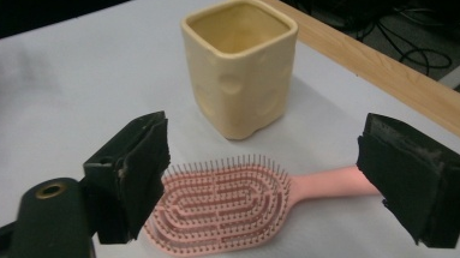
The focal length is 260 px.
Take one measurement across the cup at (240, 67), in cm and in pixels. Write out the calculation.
Actual size ≈ 9.5 cm
Edge pixels: (191, 77), (294, 57)
Size in pixels = sqrt((294 - 191)^2 + (77 - 57)^2) = 105 px
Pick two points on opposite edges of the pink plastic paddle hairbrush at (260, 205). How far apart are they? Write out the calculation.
Actual size ≈ 8.1 cm
Edge pixels: (253, 154), (266, 241)
Size in pixels = sqrt((266 - 253)^2 + (241 - 154)^2) = 88 px
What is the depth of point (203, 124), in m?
0.285
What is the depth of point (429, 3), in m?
1.641
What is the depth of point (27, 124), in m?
0.292
